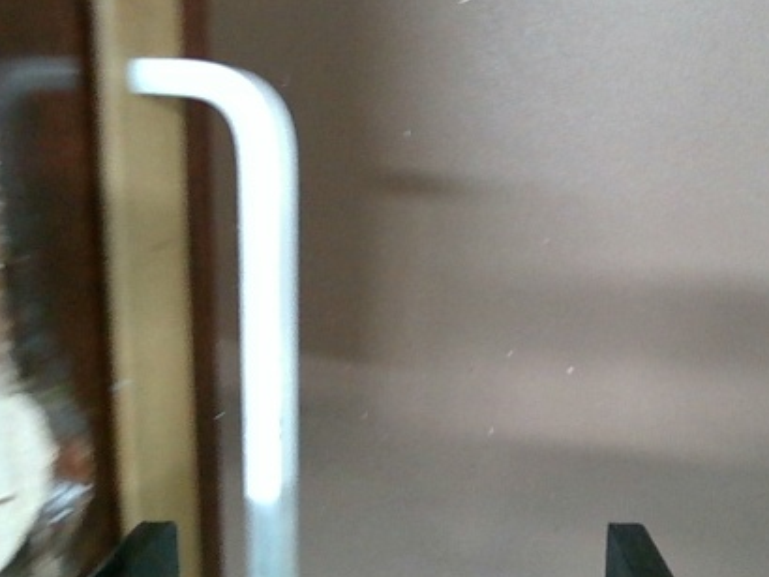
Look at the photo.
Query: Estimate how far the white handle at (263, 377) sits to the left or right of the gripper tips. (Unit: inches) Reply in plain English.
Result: The side offset from the fingertips to the white handle at (263, 377) works out to 1.2in left.
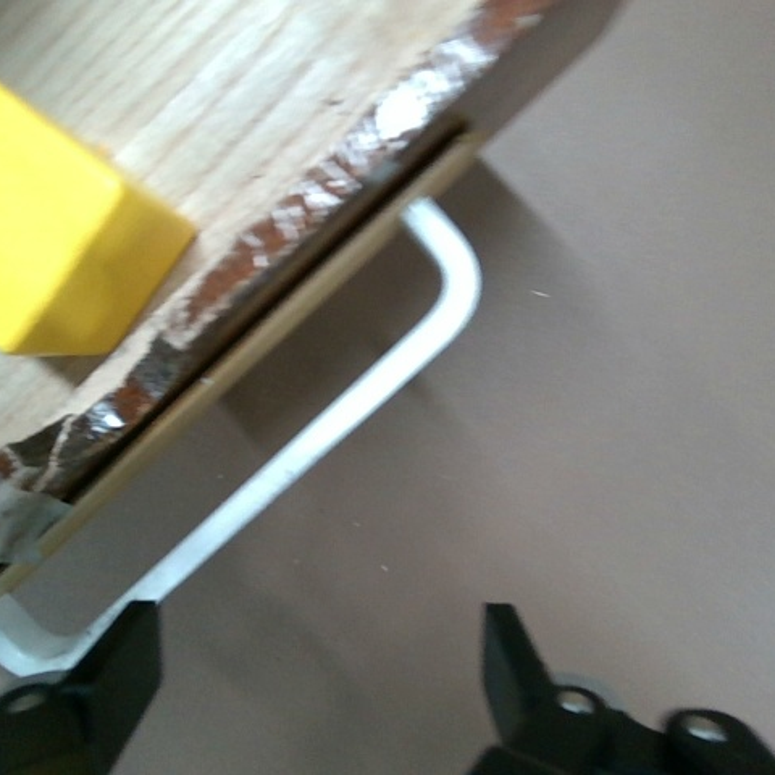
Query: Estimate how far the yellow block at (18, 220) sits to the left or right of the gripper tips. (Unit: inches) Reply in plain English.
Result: The side offset from the fingertips to the yellow block at (18, 220) works out to 2.7in left.
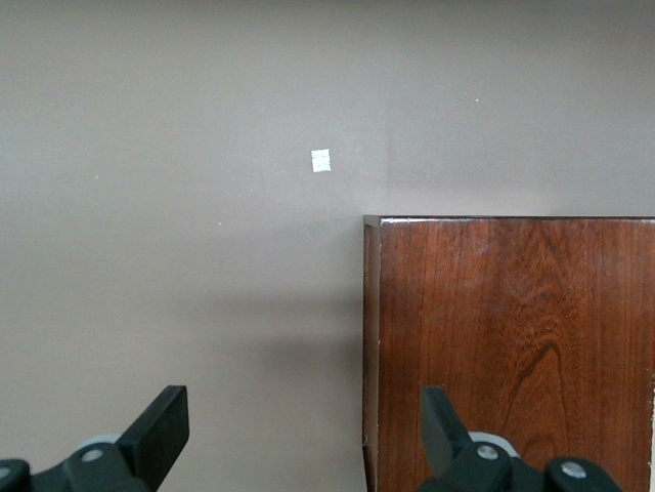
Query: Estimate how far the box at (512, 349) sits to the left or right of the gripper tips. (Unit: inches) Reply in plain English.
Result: The side offset from the fingertips to the box at (512, 349) works out to 6.9in right.
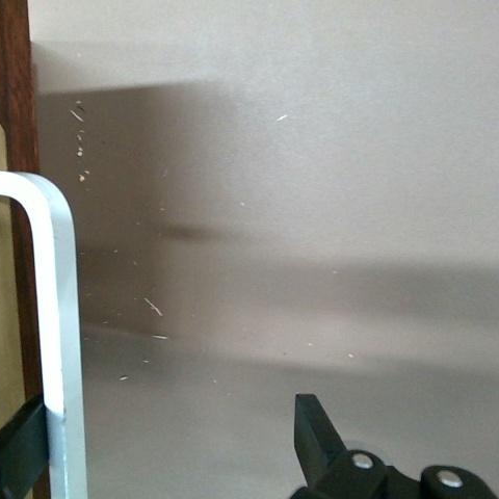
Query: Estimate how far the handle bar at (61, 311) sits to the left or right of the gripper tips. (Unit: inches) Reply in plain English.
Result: The side offset from the fingertips to the handle bar at (61, 311) works out to 1.3in left.
